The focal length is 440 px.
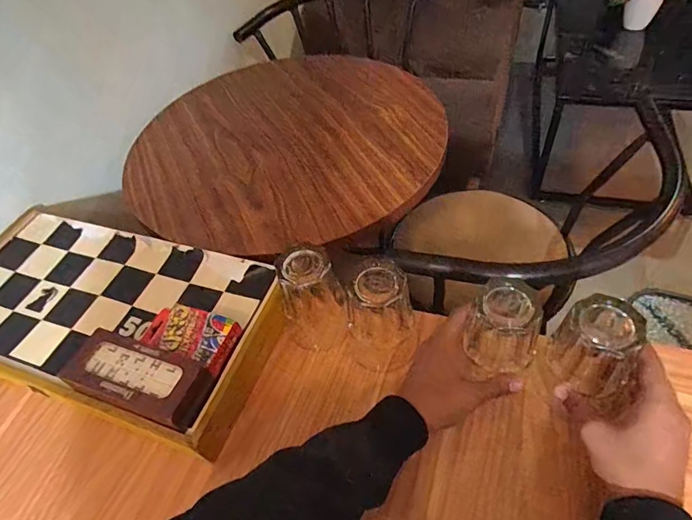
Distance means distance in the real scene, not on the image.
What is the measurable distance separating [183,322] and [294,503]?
0.857 feet

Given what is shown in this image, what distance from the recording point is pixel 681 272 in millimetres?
1832

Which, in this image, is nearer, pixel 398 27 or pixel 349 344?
pixel 349 344

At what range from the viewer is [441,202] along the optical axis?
102.3 centimetres

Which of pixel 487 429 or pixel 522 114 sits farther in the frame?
pixel 522 114

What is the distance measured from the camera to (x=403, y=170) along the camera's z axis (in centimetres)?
71.7

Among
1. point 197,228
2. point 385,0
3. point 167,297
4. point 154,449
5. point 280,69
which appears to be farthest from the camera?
point 385,0

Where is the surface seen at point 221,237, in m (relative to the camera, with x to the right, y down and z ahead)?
(-0.191, -0.034, 0.674)

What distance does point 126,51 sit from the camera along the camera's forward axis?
40.36 inches

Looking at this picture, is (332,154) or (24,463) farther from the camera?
(332,154)

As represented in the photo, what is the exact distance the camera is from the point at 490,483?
452 millimetres

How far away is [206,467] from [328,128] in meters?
0.596

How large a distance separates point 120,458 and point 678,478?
56.6cm

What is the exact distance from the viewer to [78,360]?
521mm

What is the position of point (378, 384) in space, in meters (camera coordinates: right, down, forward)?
(0.039, 0.152, 0.538)

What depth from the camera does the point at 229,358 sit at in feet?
1.715

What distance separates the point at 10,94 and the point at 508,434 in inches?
33.42

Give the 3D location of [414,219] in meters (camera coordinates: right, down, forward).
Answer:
(0.159, -0.093, 1.018)

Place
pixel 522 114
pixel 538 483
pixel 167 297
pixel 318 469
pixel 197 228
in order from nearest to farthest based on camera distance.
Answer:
pixel 318 469, pixel 538 483, pixel 167 297, pixel 197 228, pixel 522 114

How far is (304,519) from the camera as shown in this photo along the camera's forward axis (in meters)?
0.382

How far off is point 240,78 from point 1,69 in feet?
1.567

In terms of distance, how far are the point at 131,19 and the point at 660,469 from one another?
4.048 feet

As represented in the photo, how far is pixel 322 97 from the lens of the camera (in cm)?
90.2
